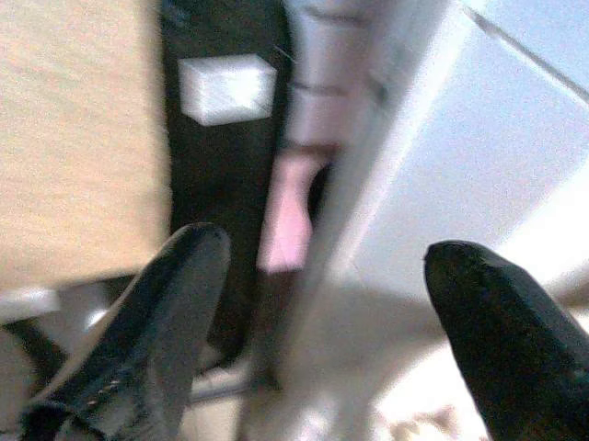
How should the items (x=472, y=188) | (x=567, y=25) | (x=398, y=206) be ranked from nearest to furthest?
(x=567, y=25) < (x=472, y=188) < (x=398, y=206)

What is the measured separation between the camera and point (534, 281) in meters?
0.073

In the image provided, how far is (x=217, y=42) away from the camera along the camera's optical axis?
0.825 ft

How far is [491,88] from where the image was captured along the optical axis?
0.222 metres

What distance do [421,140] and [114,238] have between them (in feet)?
0.913

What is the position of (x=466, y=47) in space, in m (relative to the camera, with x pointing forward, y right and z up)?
(0.231, 0.107, 0.104)

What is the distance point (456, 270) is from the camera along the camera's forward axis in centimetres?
8.6

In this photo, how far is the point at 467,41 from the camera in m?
0.229

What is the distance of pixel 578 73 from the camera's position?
178mm

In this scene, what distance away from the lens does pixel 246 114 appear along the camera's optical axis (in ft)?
0.992

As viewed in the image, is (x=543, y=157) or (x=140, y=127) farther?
(x=140, y=127)

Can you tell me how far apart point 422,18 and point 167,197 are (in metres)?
0.249

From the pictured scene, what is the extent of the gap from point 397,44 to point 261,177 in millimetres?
168

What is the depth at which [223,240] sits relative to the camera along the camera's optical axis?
99mm

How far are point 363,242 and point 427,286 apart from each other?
27.9 centimetres

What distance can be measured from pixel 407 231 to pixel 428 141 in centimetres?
7.9

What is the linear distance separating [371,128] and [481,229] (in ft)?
0.391

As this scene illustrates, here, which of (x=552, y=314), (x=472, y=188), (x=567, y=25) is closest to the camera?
(x=552, y=314)

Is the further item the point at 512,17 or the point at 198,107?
the point at 198,107

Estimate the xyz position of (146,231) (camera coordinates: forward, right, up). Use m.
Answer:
(0.345, -0.137, -0.016)

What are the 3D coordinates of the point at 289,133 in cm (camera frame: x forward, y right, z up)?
(33.7, -0.5, 7.3)

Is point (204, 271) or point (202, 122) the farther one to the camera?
point (202, 122)

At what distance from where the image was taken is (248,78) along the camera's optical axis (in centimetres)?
27.9
